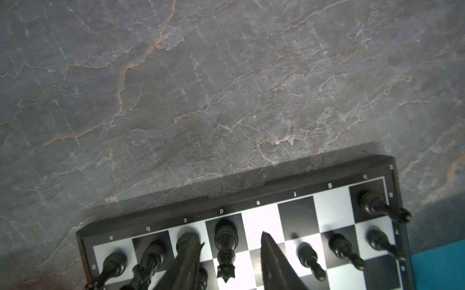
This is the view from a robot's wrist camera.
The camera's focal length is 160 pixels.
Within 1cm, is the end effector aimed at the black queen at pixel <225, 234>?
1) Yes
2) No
2
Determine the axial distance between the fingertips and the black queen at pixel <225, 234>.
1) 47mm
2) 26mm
2
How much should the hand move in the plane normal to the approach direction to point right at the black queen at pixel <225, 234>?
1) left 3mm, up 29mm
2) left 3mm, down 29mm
2
